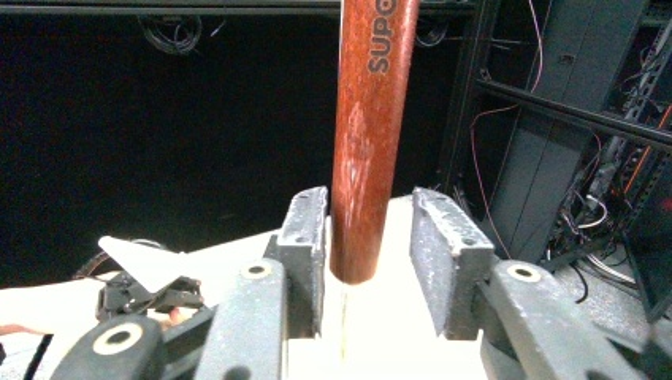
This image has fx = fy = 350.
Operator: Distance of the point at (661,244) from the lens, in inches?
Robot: 48.8 in
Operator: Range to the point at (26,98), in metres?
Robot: 0.675 m
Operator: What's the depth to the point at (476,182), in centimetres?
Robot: 139.0 cm
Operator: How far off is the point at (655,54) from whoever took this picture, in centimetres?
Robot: 120.6 cm
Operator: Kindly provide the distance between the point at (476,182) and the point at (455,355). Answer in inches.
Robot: 42.8 in
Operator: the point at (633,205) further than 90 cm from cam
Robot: yes
